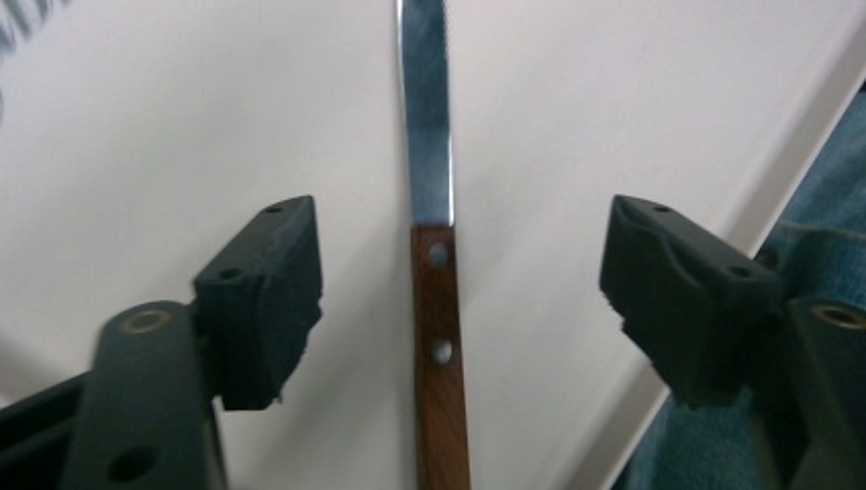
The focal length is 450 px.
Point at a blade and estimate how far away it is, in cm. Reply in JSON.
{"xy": [421, 143], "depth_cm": 14.0}
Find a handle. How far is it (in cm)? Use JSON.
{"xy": [440, 405], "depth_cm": 13.2}
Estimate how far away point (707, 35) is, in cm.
16.7
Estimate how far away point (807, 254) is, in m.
0.176
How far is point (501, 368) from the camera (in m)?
0.143
